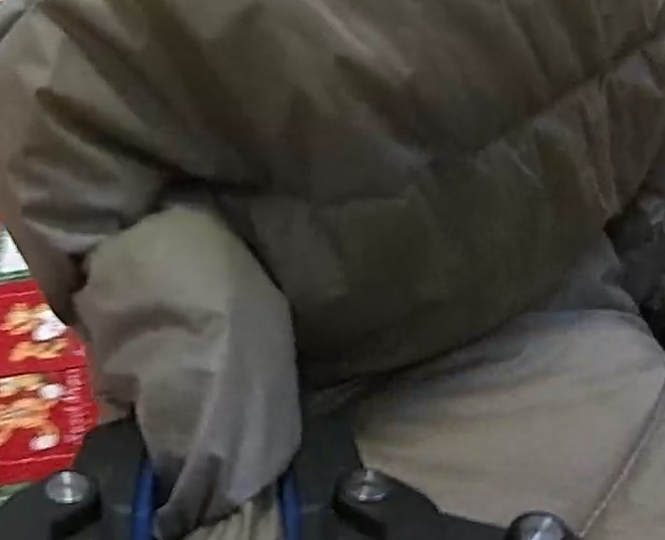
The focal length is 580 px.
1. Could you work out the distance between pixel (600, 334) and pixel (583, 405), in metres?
That's roughly 0.023 m.
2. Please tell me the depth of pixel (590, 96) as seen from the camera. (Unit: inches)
The depth is 4.6 in.
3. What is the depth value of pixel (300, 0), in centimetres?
Looks like 8.8 cm.
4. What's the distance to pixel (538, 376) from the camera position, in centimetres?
Maybe 12.6 cm.
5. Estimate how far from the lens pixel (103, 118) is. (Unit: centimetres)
8.7 cm, roughly.
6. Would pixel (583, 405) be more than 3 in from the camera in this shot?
Yes.
